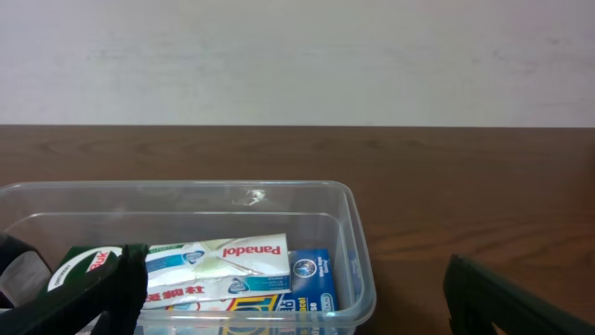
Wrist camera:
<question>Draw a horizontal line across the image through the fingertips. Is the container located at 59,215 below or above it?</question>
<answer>In the image, the container located at 59,215 is above the fingertips.</answer>
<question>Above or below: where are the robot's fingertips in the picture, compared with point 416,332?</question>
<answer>In the picture, the robot's fingertips are above point 416,332.</answer>
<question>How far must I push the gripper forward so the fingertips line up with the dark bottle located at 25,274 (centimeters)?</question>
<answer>10.9 centimeters along the approach axis.</answer>
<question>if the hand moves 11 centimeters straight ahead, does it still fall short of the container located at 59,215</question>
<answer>yes</answer>
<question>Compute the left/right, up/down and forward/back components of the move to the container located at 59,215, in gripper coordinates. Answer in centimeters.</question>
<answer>In the tool frame, the offset from the fingertips to the container located at 59,215 is 22.6 centimeters to the left, 9.0 centimeters down and 16.6 centimeters forward.</answer>
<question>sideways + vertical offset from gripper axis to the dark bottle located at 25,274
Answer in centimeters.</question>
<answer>It's 21.6 centimeters to the left and 10.7 centimeters down in the gripper's frame.</answer>
